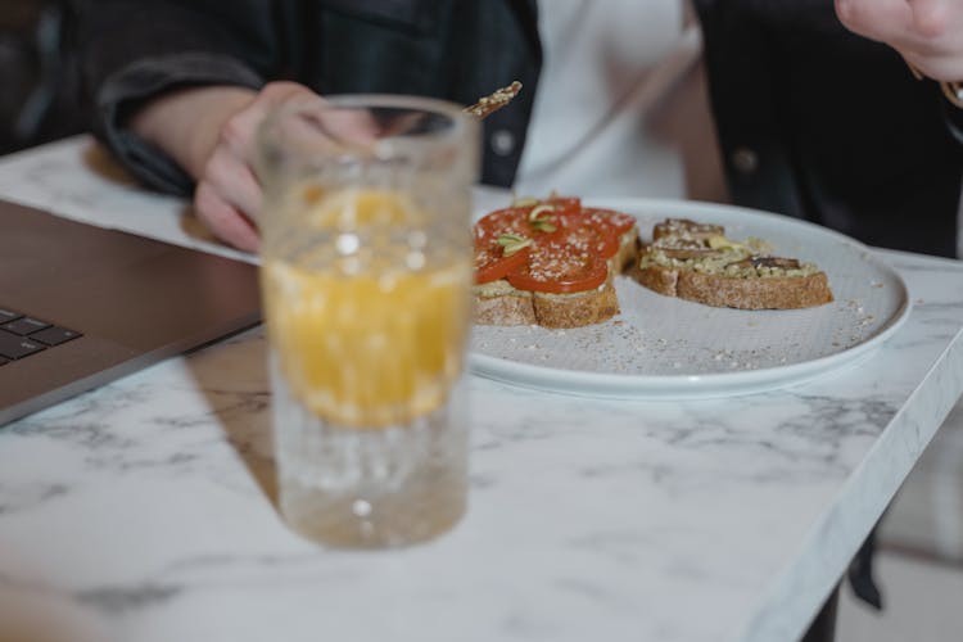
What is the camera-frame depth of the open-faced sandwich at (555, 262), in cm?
93.3
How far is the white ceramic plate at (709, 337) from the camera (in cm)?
85.5
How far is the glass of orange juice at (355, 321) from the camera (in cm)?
57.9
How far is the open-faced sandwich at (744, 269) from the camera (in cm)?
93.8
